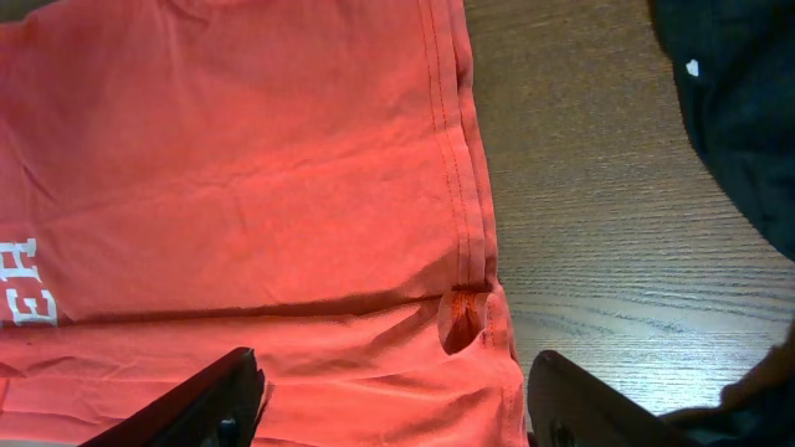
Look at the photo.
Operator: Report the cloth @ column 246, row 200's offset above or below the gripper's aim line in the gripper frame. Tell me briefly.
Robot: It's 2.7 cm down in the gripper's frame.
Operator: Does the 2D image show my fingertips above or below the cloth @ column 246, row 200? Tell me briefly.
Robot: In the 2D image, the fingertips are below the cloth @ column 246, row 200.
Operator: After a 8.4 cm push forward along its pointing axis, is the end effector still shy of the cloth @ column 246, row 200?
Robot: Yes.
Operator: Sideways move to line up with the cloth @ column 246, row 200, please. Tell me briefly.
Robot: I'd say 10.0 cm left.
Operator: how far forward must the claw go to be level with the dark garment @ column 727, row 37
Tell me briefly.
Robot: 12.9 cm in the pointing direction.
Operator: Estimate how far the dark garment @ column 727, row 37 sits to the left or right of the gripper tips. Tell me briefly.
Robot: 15.0 cm right.
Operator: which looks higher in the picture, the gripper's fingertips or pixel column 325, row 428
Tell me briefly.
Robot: The gripper's fingertips are higher in the picture.
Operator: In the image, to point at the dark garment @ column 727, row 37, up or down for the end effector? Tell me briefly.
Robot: Up.
